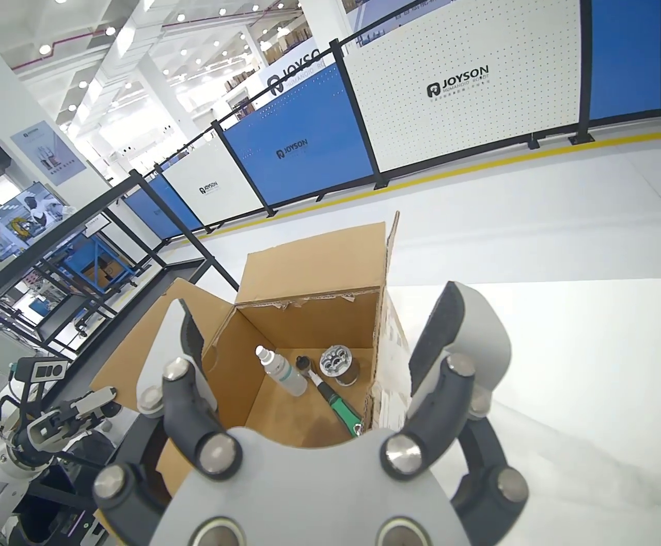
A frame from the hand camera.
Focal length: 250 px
Query: what depth is the point at (x=199, y=182) at
(in feet) A rough figure will do. Leave out the unit.
Result: 10
Query: Report the depth value at the point at (x=478, y=161). (in feet) A rough figure will do. Leave out the unit.
Result: 6
Query: Between the point at (x=481, y=321) and the point at (x=225, y=375), which is nearer the lens?
Result: point at (x=481, y=321)
Query: Need depth of the point at (x=175, y=188) from the camera. (in feet) A rough figure will do. Leave out the unit.
Result: 10
Query: How far is the point at (x=478, y=161) located from the point at (x=199, y=182) (feet)? A rough figure will do. Leave out the unit.
Result: 10
Query: Which of the point at (x=418, y=271) and the point at (x=575, y=350) is at the front, depth-wise?
Result: point at (x=575, y=350)
